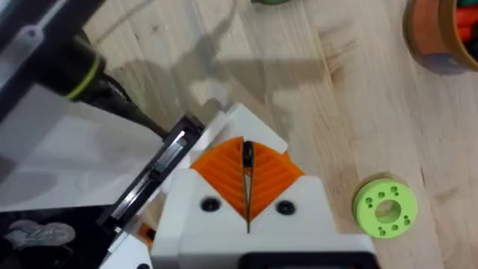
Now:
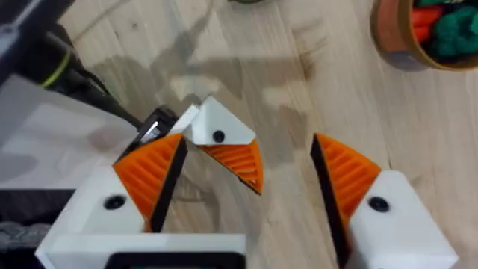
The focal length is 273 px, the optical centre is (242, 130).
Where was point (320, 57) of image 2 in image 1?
[348, 60]
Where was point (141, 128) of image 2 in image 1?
[167, 138]
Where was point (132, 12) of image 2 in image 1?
[153, 14]
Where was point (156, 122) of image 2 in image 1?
[182, 131]
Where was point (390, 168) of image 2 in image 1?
[423, 179]
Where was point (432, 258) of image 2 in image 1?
out of view
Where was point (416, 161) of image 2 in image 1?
[451, 170]
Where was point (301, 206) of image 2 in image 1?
hidden
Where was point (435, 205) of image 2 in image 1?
[472, 218]
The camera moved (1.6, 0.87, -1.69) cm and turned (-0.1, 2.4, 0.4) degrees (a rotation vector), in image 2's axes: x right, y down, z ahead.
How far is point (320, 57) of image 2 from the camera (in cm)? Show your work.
Match in image 1: (348, 60)
Lens distortion: small
With the camera's turn undone = (348, 60) rotated by (0.1, -2.4, -0.4) degrees = (335, 60)
Shift in x = 335 − 320 = 15 px
Pixels from centre = 335 − 242 = 93 px
Depth = (focal length × move right − pixels from centre × move ahead) ÷ shift = (273 × 1.6 − 93 × (-1.69)) ÷ 15 = (436.8 − (-157.17)) ÷ 15 = 593.97 ÷ 15 = 39.6 cm
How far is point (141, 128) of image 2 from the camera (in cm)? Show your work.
Match in image 1: (167, 138)
Lens distortion: small
With the camera's turn undone = (167, 138) rotated by (0.1, -2.4, -0.4) degrees = (155, 138)
Shift in x = 155 − 141 = 14 px
Pixels from centre = 155 − 242 = -87 px
Depth = (focal length × move right − pixels from centre × move ahead) ÷ shift = (273 × 1.6 − (-87) × (-1.69)) ÷ 14 = (436.8 − 147.03) ÷ 14 = 289.77 ÷ 14 = 20.7 cm
